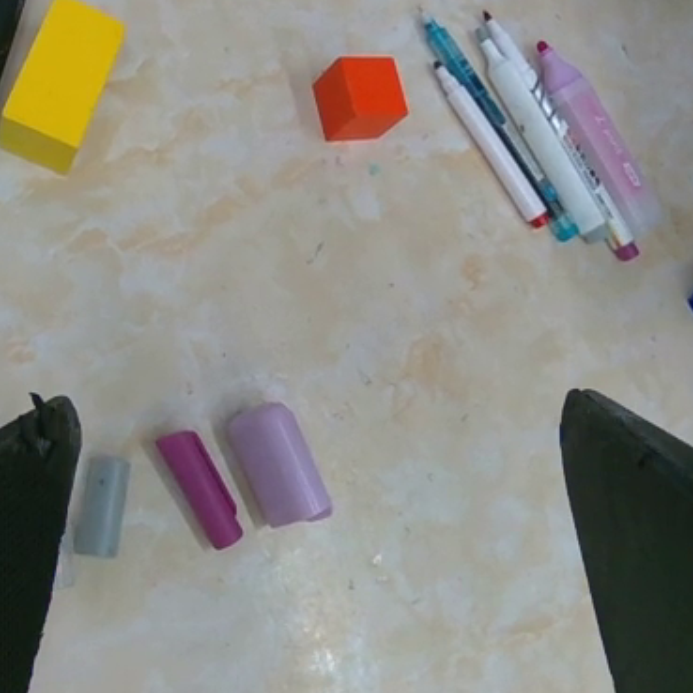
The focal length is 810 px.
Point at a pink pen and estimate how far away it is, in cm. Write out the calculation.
Position in the image: (568, 89)
Edge pixels: (542, 42), (648, 228)
Apparent size = sqrt((648 - 542)^2 + (228 - 42)^2) = 214 px
Physical size ≈ 10.1 cm
Depth = focal length * physical size / apparent size = 810 * 10.1 / 214 = 38.2 cm
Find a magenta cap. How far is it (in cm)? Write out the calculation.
Position in the image: (181, 447)
Edge pixels: (173, 432), (234, 542)
Apparent size = sqrt((234 - 173)^2 + (542 - 432)^2) = 126 px
Physical size ≈ 4.1 cm
Depth = focal length * physical size / apparent size = 810 * 4.1 / 126 = 26.4 cm
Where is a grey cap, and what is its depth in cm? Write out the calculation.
Position in the image: (98, 530)
Edge pixels: (95, 554), (108, 458)
Apparent size = sqrt((108 - 95)^2 + (554 - 458)^2) = 97 px
Physical size ≈ 2.9 cm
Depth = focal length * physical size / apparent size = 810 * 2.9 / 97 = 24.2 cm
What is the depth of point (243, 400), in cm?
28.9
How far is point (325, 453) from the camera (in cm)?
29.8
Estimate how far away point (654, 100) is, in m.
0.424
